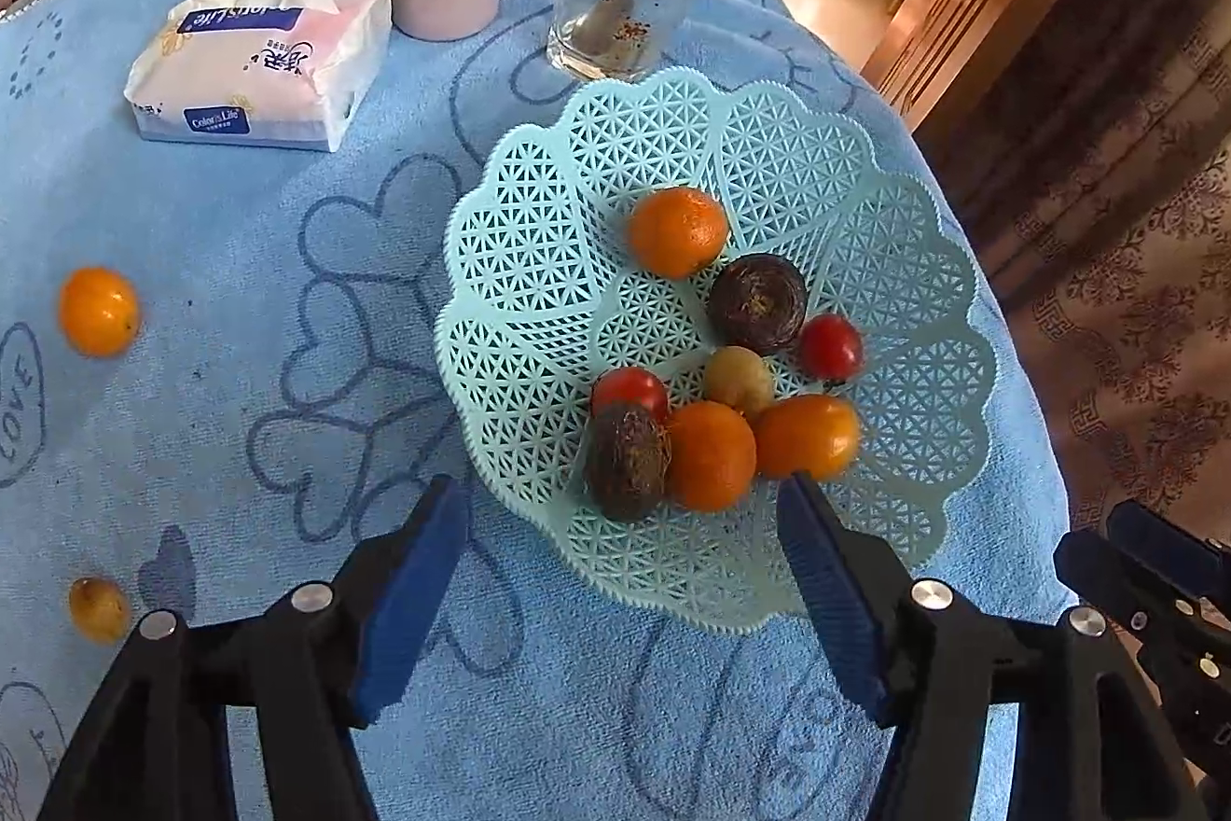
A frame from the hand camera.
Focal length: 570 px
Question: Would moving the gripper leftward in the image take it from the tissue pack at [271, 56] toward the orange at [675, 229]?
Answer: no

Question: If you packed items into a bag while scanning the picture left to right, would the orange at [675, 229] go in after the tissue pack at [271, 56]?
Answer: yes

